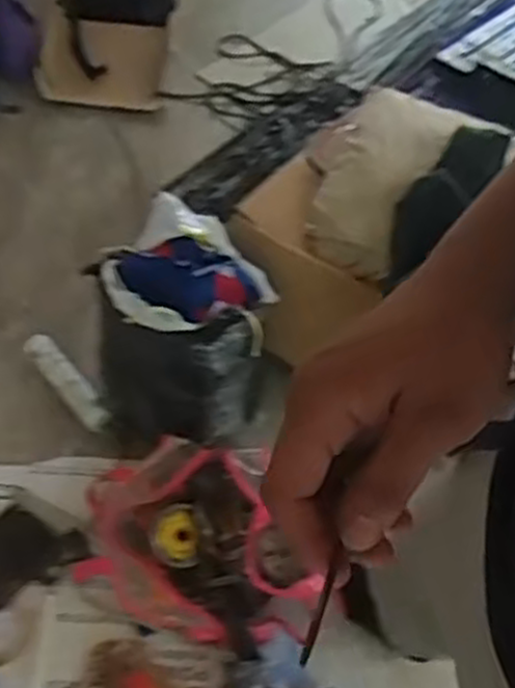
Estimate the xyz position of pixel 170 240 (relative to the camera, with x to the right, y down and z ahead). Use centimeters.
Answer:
(-14.2, -16.6, 136.1)

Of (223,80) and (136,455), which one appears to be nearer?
(136,455)

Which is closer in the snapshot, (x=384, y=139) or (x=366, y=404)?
(x=366, y=404)

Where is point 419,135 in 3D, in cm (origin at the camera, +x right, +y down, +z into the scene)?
(27.0, -34.5, 143.6)

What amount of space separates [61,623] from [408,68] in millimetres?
1540

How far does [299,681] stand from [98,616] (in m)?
0.33

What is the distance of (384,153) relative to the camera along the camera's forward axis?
1445 mm

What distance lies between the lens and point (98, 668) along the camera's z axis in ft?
3.95

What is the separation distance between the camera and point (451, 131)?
4.632ft

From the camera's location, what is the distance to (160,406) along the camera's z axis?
133.2 centimetres

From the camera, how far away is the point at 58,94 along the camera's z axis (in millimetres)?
1973

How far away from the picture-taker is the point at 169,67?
2.13 m

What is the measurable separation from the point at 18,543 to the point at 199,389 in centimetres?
37.9

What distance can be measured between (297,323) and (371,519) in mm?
1004

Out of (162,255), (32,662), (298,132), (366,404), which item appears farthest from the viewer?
(298,132)

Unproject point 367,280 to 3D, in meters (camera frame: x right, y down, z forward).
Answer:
(0.175, -0.100, 1.350)

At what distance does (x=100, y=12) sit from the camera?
214.6 cm

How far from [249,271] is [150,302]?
19.4 cm

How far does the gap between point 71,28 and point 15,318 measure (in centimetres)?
90.6

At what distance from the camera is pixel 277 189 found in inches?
56.95

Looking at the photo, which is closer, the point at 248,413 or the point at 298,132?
the point at 248,413

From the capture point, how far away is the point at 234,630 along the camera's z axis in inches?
47.53

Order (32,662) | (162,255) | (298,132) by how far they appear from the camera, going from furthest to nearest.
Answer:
(298,132) → (162,255) → (32,662)
